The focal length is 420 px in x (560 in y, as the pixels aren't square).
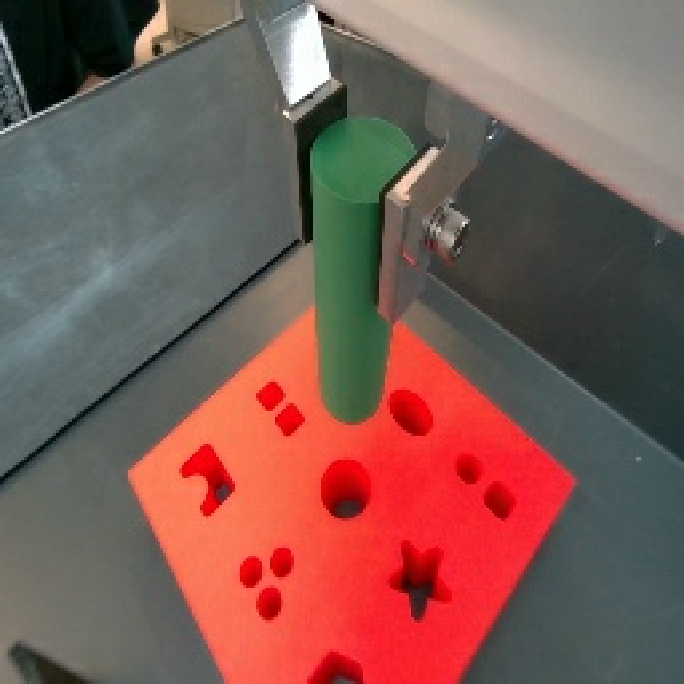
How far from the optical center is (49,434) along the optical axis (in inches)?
15.07

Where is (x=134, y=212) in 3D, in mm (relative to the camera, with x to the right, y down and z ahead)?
(-208, -101, 432)

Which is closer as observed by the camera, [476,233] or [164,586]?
[164,586]

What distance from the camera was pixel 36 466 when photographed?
0.374 m

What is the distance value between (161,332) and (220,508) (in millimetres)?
195

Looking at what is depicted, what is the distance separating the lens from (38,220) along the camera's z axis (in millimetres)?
395

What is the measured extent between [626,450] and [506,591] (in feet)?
0.573

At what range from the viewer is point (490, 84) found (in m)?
0.071

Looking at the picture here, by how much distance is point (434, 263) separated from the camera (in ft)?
1.504

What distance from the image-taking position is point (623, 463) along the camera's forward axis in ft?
1.112

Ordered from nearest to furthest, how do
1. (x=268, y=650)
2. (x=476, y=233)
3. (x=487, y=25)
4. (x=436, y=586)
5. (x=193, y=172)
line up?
(x=487, y=25)
(x=268, y=650)
(x=436, y=586)
(x=476, y=233)
(x=193, y=172)

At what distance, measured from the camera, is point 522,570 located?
25.6 centimetres

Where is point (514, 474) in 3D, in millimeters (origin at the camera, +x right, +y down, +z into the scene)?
(125, 69, 288)

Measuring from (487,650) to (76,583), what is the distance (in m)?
0.307

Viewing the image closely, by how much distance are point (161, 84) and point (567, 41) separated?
0.490 metres

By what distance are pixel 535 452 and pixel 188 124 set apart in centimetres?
42.7

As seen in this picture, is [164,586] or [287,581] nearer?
[287,581]

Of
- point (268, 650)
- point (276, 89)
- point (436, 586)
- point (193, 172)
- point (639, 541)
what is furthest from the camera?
point (193, 172)

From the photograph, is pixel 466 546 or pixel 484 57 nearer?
pixel 484 57

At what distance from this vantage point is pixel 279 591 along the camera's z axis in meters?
0.261

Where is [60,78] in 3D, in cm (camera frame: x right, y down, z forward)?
(-49.0, -35.3, 73.8)

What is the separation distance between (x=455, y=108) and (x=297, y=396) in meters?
0.252

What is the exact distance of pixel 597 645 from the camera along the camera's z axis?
276 mm
